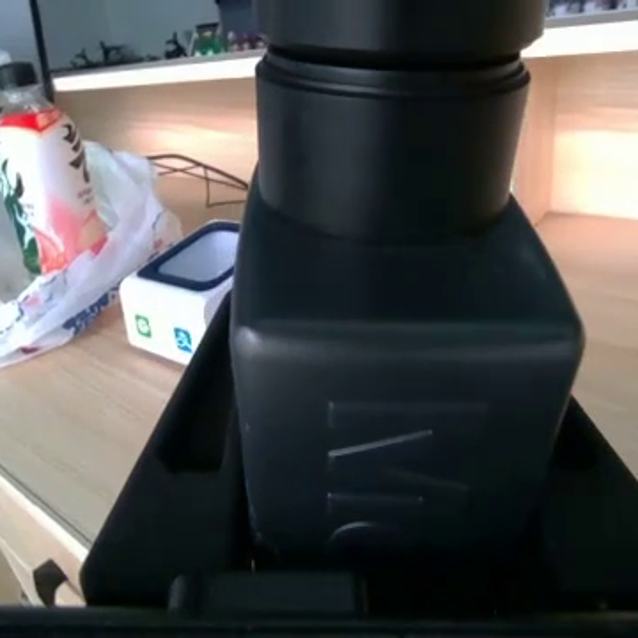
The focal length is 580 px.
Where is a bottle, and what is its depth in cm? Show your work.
Position in the image: (45, 186)
Opposite edges: (2, 175), (84, 153)
Size in pixels = √((84 - 2)² + (175 - 153)²) = 85 px
Real size ≈ 6.9 cm
Distance from the camera = focal length × real size / size in pixels = 580 × 6.9 / 85 = 47.1 cm
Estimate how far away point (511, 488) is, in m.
0.068
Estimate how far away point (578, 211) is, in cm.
56.3
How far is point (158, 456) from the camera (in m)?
0.081
